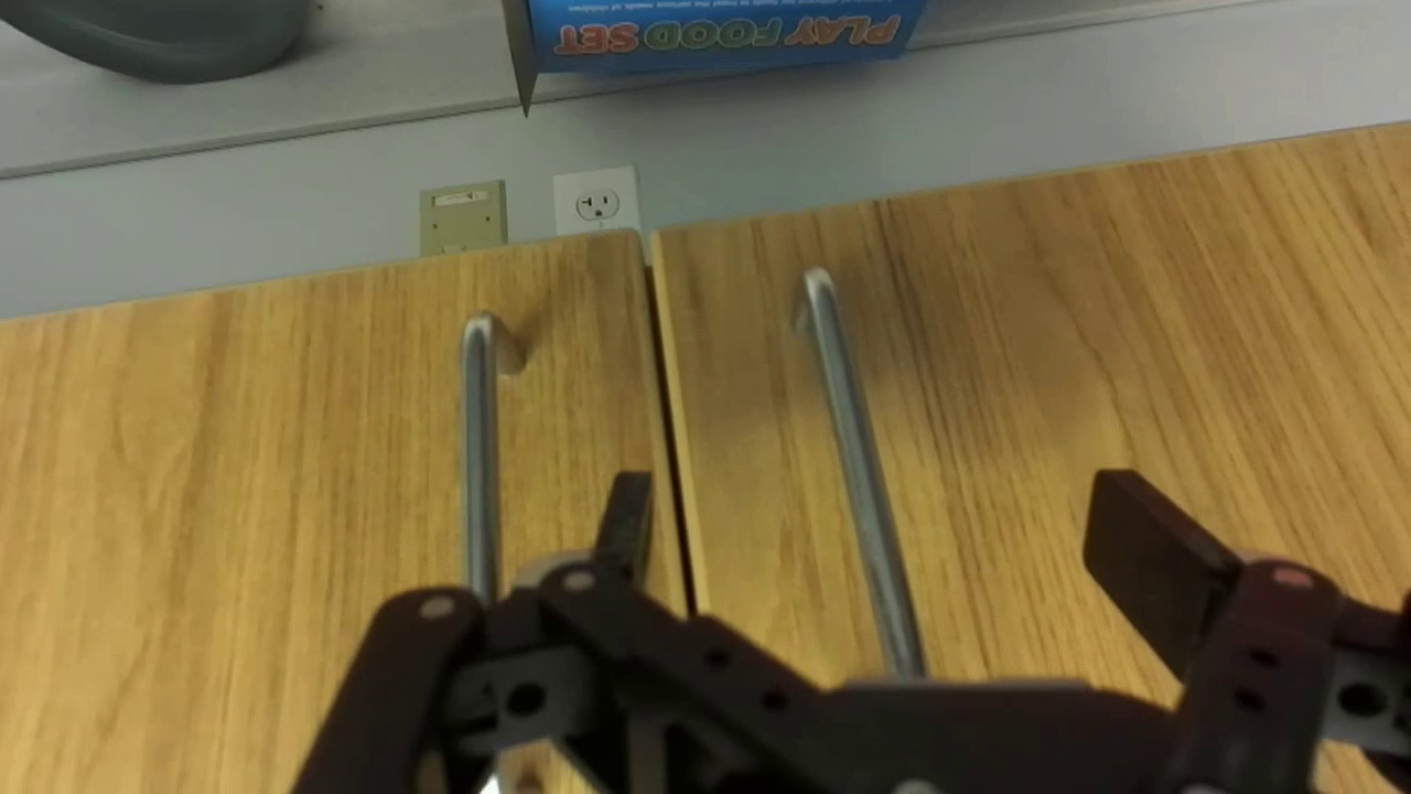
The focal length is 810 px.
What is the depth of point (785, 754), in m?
0.08
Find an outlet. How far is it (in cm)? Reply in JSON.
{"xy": [595, 194], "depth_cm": 65.1}
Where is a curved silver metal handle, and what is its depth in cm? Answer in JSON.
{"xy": [820, 318], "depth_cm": 17.9}
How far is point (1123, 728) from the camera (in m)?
0.09
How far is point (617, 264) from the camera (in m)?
0.22
